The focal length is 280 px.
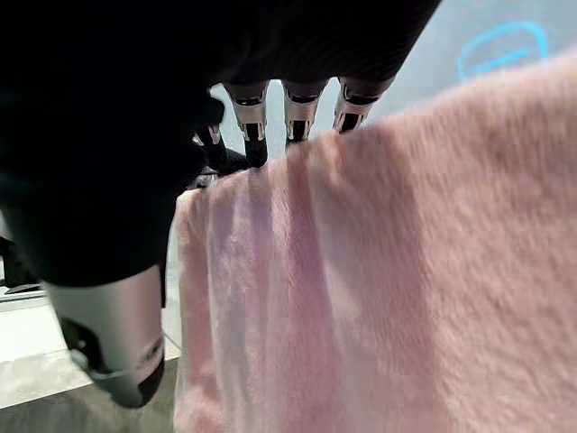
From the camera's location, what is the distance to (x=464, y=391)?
0.323ft

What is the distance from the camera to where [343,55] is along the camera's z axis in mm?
82

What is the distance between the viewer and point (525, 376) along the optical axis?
0.279 feet

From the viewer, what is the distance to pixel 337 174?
0.122 metres

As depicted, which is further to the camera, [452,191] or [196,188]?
[196,188]

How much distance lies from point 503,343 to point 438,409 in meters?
0.035

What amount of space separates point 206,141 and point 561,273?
0.140 metres

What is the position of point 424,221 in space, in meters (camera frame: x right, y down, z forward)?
(0.055, -0.003, 0.104)

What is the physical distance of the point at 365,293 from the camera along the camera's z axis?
118 mm

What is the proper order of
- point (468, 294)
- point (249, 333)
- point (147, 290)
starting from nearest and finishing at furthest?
point (147, 290)
point (468, 294)
point (249, 333)

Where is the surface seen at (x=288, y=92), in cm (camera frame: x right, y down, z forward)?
(0.6, -6.0, 12.5)

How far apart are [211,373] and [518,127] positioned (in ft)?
0.630

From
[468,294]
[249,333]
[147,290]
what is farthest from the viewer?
[249,333]

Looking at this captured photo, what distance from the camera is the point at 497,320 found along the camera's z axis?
0.095 m

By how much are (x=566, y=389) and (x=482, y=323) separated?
0.026 metres

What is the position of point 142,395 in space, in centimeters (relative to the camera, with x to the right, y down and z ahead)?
(-3.8, 4.7, 8.2)

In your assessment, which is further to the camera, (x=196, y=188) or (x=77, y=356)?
(x=196, y=188)

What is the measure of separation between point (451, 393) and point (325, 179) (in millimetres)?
93

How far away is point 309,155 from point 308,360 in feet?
0.323

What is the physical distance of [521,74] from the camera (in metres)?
0.082

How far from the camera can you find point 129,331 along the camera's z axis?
0.073 metres

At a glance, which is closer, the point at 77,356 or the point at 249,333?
the point at 77,356

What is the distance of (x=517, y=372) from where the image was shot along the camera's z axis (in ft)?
0.285
